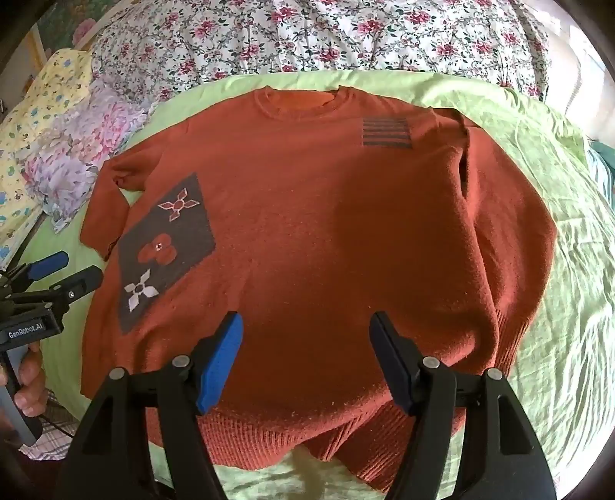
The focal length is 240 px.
The depth of point (195,240) is 258 millimeters.
As far as I can tell, point (431,145) is 272 millimeters from the camera.
Point (418,362) lies at roughly 71 millimeters from the camera.
The camera is separated from point (328,439) by 128 millimeters.
The photo places point (216,191) at a depth of 294 millimeters.
Point (437,336) sits 146 millimeters from the camera.
